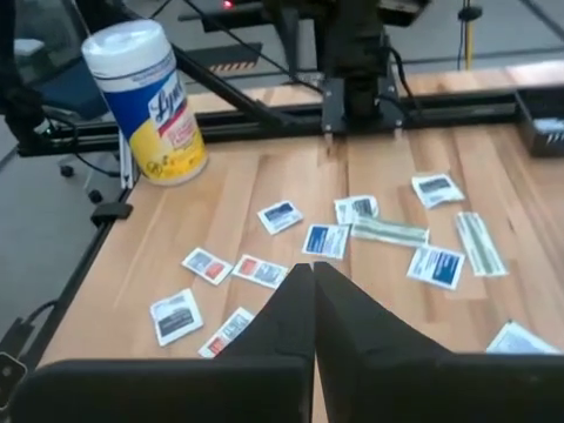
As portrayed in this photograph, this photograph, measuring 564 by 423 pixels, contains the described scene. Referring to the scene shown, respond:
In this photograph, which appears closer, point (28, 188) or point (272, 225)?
point (272, 225)

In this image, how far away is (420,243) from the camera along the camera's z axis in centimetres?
43.9

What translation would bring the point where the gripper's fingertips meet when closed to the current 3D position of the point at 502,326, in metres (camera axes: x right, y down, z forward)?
(0.199, 0.089, 0.249)

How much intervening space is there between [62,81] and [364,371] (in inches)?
83.48

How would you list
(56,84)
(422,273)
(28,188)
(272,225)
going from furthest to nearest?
1. (28,188)
2. (56,84)
3. (272,225)
4. (422,273)

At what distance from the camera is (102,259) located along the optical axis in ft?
1.62

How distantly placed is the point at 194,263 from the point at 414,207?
283 millimetres

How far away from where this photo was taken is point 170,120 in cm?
51.5

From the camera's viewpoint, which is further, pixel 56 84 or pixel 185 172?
pixel 56 84

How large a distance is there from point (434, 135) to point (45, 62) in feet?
6.26

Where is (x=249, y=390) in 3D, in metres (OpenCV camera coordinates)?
(-0.003, 0.017, 0.035)

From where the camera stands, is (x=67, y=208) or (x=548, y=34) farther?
(x=548, y=34)

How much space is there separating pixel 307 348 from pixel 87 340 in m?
0.43

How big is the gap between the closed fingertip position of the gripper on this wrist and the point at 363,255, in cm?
34.3

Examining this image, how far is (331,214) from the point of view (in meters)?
0.49

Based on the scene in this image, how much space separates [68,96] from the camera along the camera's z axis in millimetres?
1652

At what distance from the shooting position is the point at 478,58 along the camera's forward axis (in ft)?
8.07

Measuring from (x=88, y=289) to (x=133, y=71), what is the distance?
27.3 centimetres

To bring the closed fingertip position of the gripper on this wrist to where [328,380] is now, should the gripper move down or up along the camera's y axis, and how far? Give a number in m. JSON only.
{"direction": "down", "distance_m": 0.018}

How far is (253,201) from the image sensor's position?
534 mm

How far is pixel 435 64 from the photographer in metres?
2.49

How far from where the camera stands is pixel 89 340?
41.1cm

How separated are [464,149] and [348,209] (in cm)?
20.3

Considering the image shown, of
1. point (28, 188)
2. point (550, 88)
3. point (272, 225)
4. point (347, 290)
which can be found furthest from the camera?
point (28, 188)

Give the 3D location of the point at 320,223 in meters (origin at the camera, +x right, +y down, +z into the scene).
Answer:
(0.048, 0.016, 0.484)

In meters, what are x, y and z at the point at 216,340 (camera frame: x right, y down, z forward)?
(-0.067, 0.132, 0.389)

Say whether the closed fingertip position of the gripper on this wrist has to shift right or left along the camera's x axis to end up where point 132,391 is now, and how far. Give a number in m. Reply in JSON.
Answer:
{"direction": "left", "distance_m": 0.023}
